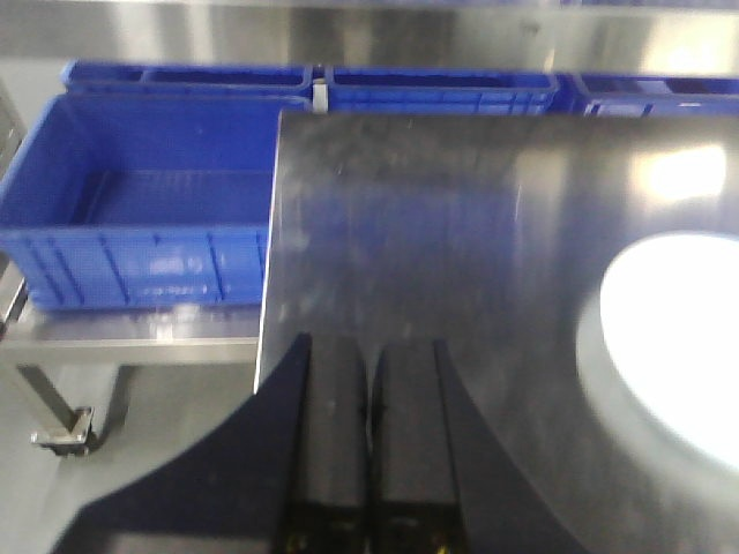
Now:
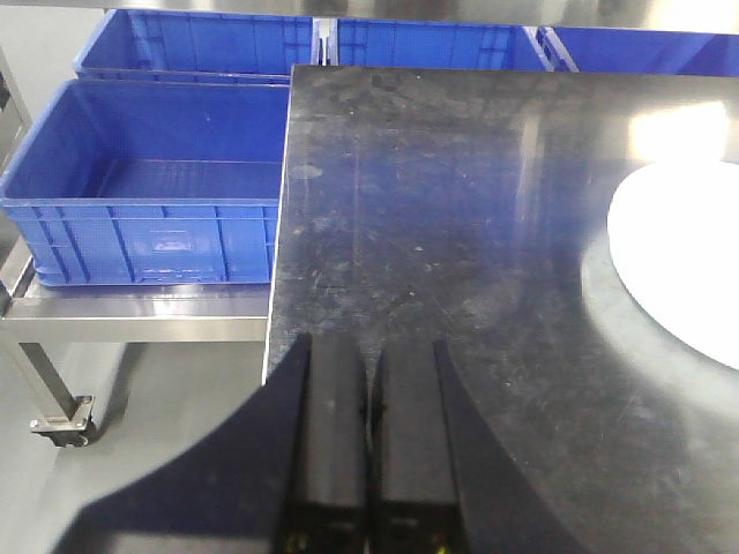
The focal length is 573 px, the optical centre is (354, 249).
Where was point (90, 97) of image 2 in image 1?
[80, 112]
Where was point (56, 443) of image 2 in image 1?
[56, 453]
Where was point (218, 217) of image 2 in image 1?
[211, 243]
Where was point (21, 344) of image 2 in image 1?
[19, 367]
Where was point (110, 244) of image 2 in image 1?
[103, 269]
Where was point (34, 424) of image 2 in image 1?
[34, 436]
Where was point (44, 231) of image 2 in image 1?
[35, 258]
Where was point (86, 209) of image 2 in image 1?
[77, 238]
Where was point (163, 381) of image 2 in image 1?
[162, 387]
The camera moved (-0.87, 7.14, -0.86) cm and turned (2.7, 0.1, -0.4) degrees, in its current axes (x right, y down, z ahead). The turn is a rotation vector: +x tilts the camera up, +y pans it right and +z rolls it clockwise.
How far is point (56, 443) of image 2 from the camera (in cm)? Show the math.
In image 1: (56, 453)
Lens distortion: small
With the camera's turn undone = (56, 453) rotated by (-2.7, -0.1, 0.4) degrees = (48, 482)
Shift in y = 482 − 443 = 39 px
Pixels from centre = 482 − 249 = 233 px
Depth = (focal length × move down − pixels from centre × move ahead) ÷ shift = (573 × 7.14 − 233 × (-0.86)) ÷ 39 = (4091.22 − (-200.38)) ÷ 39 = 4291.6 ÷ 39 = 110.0 cm
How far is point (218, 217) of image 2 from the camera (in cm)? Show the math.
In image 1: (211, 243)
Lens distortion: small
With the camera's turn undone = (211, 243) rotated by (-2.7, -0.1, 0.4) degrees = (210, 269)
Shift in y = 269 − 217 = 52 px
Pixels from centre = 269 − 249 = 20 px
Depth = (focal length × move down − pixels from centre × move ahead) ÷ shift = (573 × 7.14 − 20 × (-0.86)) ÷ 52 = (4091.22 − (-17.2)) ÷ 52 = 4108.42 ÷ 52 = 79.0 cm
